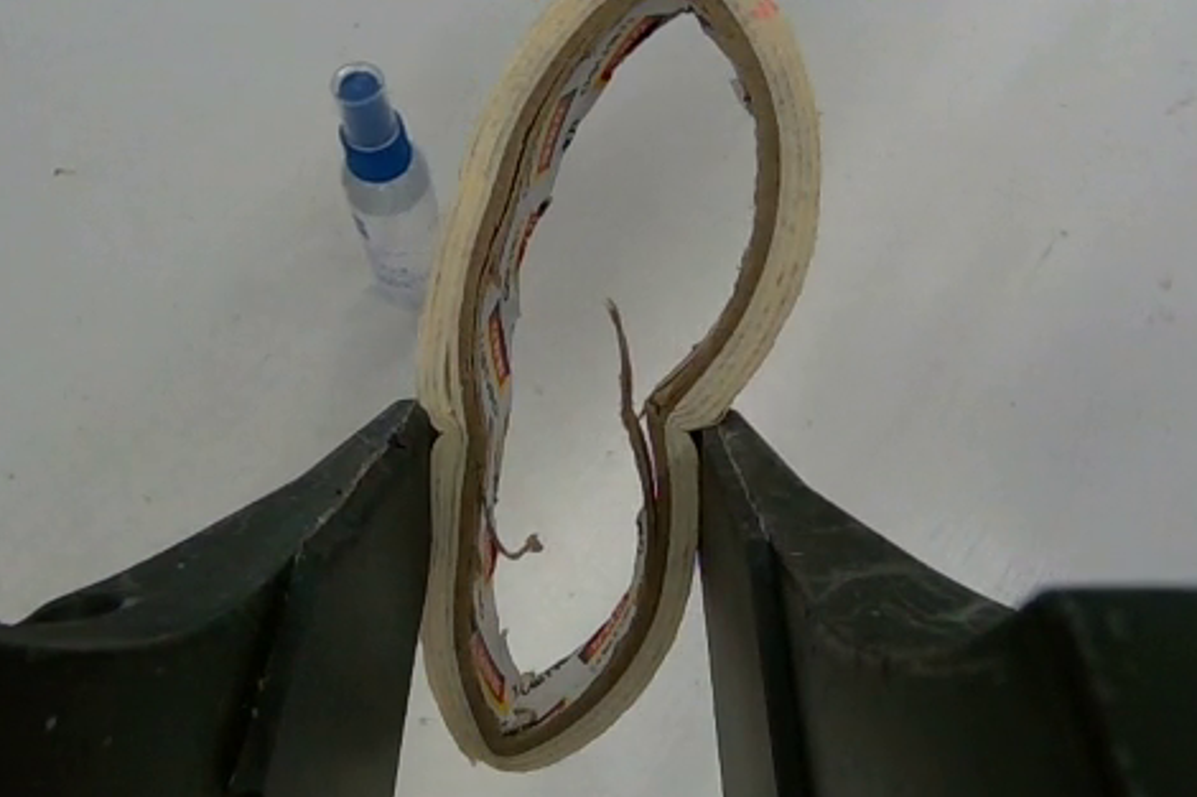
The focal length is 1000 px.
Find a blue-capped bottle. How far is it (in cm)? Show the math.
Location: (385, 174)
Edge pixels: (347, 198), (429, 171)
Size in pixels = √((429 − 347)² + (198 − 171)²) = 86 px
True size ≈ 3.1 cm
Depth = focal length × true size / size in pixels = 1000 × 3.1 / 86 = 36.0 cm
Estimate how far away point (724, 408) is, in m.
0.136
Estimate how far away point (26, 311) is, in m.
0.420
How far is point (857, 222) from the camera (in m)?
0.449
